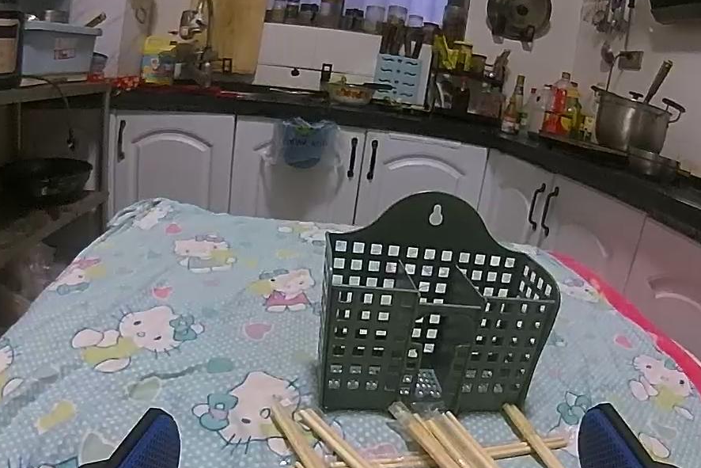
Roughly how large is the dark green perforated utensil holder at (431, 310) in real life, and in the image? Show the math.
True size ≈ 16.6 cm
Opposite edges: (438, 400), (441, 192)
Size in pixels = √((441 - 438)² + (400 - 192)²) = 208 px
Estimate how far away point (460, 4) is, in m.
1.878
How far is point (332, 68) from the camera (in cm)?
188.5
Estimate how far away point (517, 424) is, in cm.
36.7
